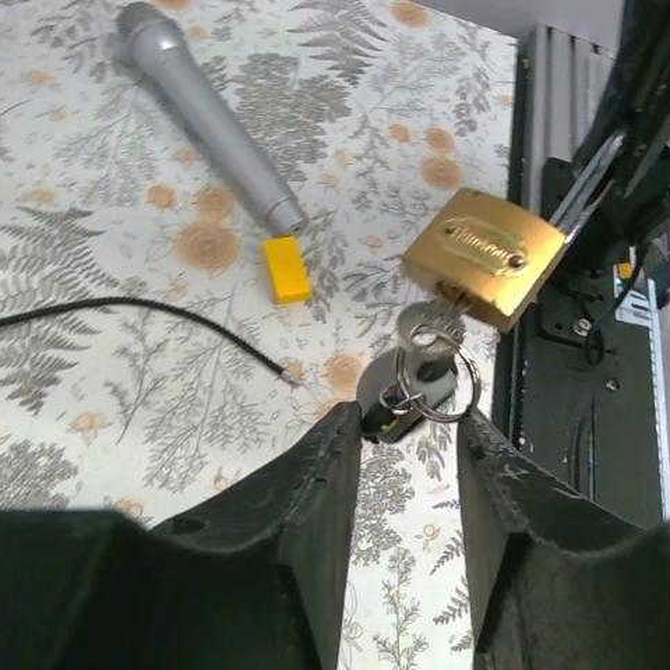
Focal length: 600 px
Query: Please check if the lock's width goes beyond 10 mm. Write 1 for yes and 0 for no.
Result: 1
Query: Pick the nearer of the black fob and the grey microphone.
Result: the black fob
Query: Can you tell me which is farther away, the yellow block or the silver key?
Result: the yellow block
